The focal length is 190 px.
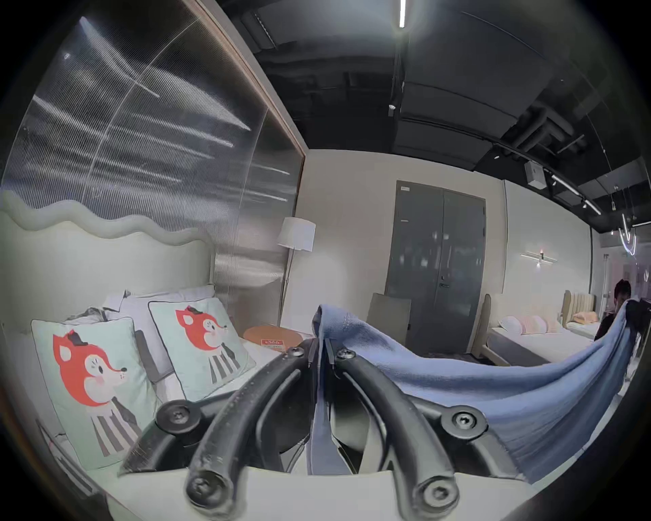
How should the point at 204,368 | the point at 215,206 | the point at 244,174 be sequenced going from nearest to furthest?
1. the point at 204,368
2. the point at 215,206
3. the point at 244,174

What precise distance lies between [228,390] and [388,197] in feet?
8.645

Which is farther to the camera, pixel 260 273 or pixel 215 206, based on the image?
pixel 260 273

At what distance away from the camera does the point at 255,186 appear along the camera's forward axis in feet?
5.480

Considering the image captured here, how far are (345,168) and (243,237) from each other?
1.808m

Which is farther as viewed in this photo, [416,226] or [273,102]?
[416,226]

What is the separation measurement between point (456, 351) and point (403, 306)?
5.479 ft

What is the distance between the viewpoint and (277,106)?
63.08 inches

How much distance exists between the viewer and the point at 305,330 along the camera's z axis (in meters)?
2.574

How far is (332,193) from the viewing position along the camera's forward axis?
2.608 metres

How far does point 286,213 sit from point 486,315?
3.088 metres

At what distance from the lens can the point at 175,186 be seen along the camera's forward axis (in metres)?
0.821

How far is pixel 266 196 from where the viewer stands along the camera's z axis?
1886 millimetres

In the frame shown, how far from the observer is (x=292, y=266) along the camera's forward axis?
265.8 cm

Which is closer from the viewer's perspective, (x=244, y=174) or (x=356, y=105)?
(x=244, y=174)

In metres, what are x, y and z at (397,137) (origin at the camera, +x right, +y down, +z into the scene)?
(0.944, -1.617, 2.098)

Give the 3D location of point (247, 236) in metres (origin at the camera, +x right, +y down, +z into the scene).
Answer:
(-0.718, -0.216, 1.656)

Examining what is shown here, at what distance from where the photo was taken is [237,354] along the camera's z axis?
75.2 cm

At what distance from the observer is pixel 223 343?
0.712 meters

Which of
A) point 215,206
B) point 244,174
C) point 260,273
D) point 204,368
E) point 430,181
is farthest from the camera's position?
point 430,181

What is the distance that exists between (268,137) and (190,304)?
5.795 feet

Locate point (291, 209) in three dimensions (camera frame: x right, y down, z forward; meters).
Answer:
(-0.471, -0.700, 2.553)

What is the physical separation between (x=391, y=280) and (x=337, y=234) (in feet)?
3.077
